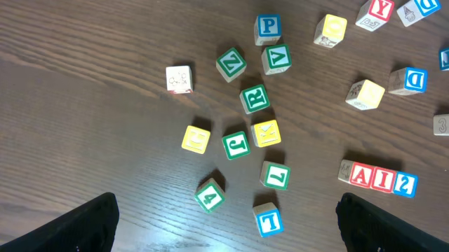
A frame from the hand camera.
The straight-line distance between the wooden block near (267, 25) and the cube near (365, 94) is 158 millimetres.
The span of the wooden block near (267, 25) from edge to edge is 35 millimetres.
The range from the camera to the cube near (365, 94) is 298 millimetres.
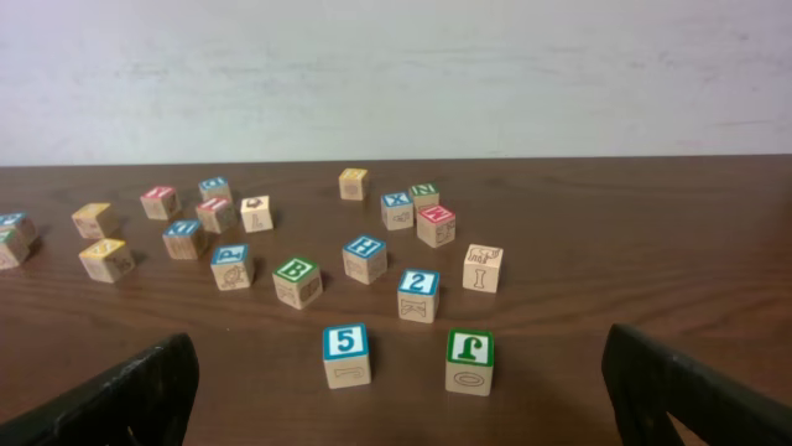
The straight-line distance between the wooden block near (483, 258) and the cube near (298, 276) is 158 millimetres.
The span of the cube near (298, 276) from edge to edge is 44 millimetres.
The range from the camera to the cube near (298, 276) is 336 millimetres.
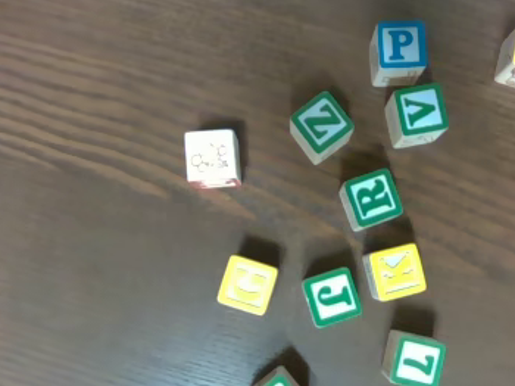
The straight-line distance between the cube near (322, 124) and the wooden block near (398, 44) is 69 millimetres.
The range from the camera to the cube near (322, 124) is 293 millimetres.
